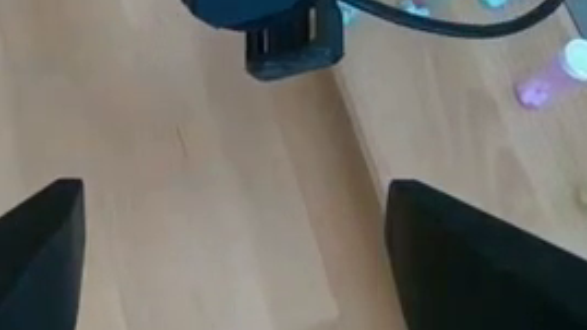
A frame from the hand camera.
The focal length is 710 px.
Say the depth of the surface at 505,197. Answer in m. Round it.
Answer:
About 0.51 meters.
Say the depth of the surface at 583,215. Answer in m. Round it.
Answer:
About 0.52 meters.
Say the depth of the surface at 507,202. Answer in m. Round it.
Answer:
About 0.51 meters.
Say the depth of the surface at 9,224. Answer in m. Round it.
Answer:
About 0.08 meters.
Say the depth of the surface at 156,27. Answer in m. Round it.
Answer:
About 0.52 meters.
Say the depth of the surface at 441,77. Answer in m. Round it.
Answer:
About 0.52 meters.
